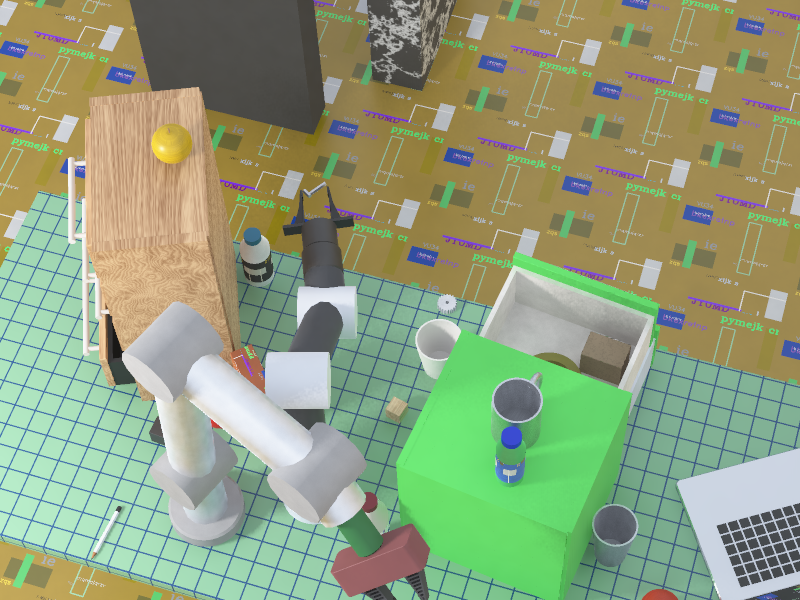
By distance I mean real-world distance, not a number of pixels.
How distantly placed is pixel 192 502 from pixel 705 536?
2.740ft

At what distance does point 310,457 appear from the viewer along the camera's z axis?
95.82 inches

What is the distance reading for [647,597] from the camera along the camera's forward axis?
9.223 feet

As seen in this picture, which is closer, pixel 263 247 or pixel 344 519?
pixel 344 519

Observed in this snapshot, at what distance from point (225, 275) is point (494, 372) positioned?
48.8cm

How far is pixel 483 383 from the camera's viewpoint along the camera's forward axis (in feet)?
8.993

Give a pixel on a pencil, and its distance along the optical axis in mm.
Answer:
[106,531], 2945 mm

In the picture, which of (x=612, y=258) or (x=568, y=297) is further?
(x=612, y=258)

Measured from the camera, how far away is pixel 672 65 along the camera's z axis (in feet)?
13.869

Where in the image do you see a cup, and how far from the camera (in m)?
(436, 344), 3.085 m

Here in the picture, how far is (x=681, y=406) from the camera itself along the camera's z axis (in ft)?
9.964

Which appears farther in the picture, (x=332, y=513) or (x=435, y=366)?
(x=435, y=366)

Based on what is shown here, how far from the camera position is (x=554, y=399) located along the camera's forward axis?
272.3 centimetres

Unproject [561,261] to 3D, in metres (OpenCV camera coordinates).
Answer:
(0.359, -0.086, 3.962)

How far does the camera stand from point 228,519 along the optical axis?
2919mm

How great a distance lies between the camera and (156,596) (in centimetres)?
359.1

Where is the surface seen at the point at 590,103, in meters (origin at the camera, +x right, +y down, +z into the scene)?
(0.447, -0.461, 4.178)

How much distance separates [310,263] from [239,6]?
3.615ft

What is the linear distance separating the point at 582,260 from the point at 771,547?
1.195 m
